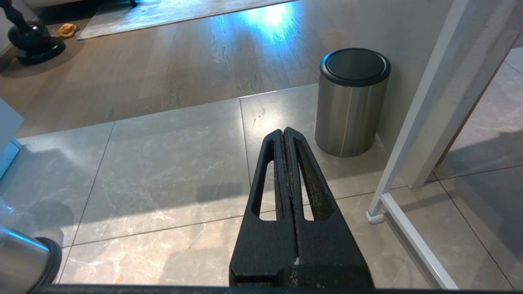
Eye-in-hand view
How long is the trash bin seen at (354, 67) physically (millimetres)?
I'd put the trash bin seen at (354, 67) at 361 millimetres.
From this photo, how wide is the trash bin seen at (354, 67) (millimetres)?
Something like 197 millimetres.
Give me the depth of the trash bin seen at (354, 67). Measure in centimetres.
The camera is 77.3 centimetres from the trash bin seen at (354, 67).
